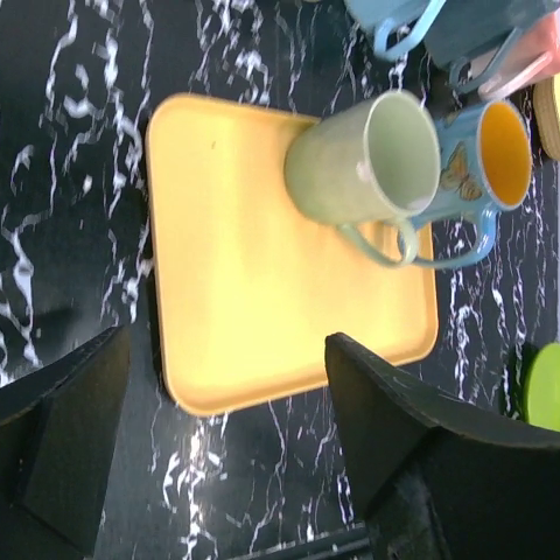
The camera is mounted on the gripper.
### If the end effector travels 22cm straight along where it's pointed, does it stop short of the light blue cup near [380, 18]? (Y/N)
Y

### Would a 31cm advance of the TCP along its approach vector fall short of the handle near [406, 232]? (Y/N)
N

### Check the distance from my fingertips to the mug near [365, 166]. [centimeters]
Roughly 19.8cm.

